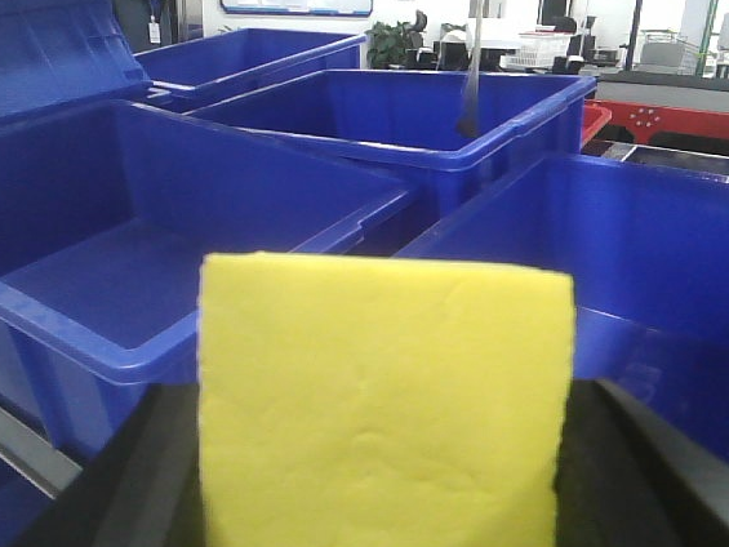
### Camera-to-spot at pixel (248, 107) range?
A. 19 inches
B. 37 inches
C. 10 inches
B

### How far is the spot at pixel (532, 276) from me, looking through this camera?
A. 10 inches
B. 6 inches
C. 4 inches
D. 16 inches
C

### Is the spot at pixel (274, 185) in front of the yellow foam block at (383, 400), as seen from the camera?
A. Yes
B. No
B

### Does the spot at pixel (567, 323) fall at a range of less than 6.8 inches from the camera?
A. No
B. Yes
B

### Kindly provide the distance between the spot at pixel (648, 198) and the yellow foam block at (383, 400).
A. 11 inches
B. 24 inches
B

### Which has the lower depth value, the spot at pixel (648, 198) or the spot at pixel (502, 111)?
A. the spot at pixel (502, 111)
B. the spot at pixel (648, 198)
B

